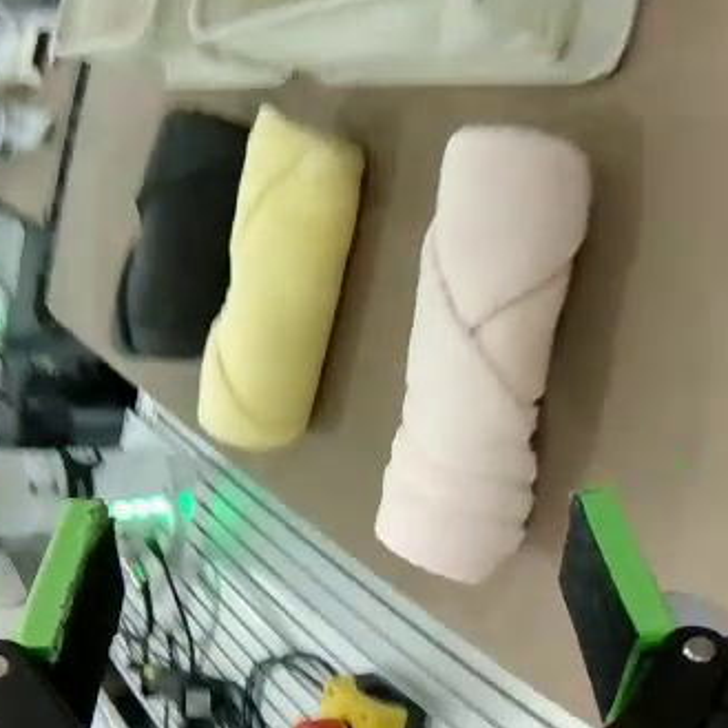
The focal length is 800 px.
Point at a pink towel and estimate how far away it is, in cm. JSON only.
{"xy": [485, 339], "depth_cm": 36.2}
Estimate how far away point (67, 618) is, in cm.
10.2
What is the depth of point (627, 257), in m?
0.37
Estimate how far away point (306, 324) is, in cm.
52.0
